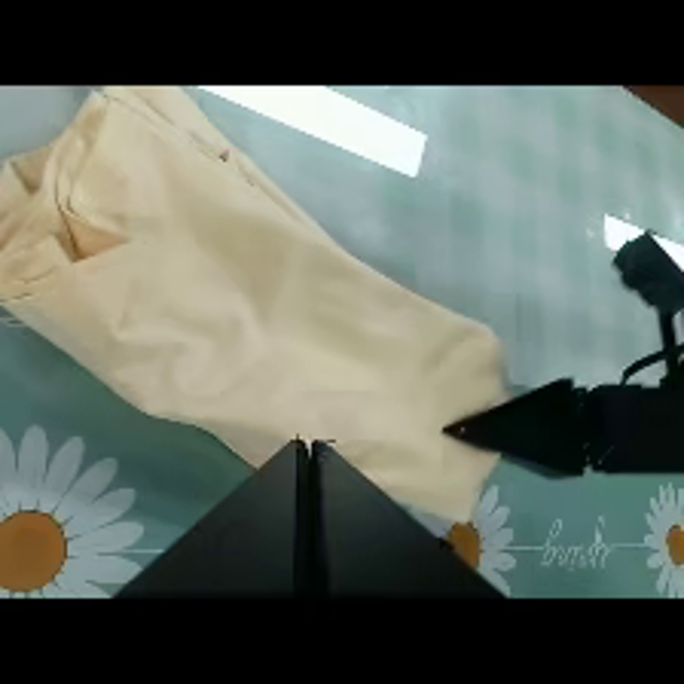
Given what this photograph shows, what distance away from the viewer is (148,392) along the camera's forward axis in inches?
15.44

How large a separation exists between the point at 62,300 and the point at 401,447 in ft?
0.770

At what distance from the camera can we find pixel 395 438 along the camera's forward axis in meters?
0.484

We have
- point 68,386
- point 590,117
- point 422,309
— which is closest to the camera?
point 68,386

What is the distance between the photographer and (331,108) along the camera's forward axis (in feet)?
1.745

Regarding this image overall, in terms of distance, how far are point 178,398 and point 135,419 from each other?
2.5 cm

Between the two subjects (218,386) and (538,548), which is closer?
(218,386)

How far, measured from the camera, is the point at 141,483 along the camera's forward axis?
1.277 feet

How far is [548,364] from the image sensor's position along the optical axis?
2.062ft

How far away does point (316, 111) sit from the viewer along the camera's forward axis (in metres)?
0.522

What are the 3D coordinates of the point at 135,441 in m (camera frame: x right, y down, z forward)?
(-0.098, 0.047, 0.392)

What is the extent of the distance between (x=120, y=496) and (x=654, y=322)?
0.592 metres

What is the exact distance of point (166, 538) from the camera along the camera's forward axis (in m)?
0.392

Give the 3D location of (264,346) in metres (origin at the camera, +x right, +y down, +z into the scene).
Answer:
(-0.033, -0.004, 0.441)

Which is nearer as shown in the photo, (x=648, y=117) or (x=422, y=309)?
(x=422, y=309)

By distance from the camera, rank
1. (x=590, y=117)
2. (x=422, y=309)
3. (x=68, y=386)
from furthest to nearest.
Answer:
(x=590, y=117) > (x=422, y=309) > (x=68, y=386)

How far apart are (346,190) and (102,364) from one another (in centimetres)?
23.1

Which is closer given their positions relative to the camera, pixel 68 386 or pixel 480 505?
pixel 68 386

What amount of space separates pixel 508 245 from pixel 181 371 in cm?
34.2

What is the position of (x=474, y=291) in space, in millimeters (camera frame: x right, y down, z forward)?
(125, -50, 589)

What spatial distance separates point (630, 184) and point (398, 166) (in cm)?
35.6

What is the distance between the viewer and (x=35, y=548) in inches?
13.80

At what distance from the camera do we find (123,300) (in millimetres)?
391
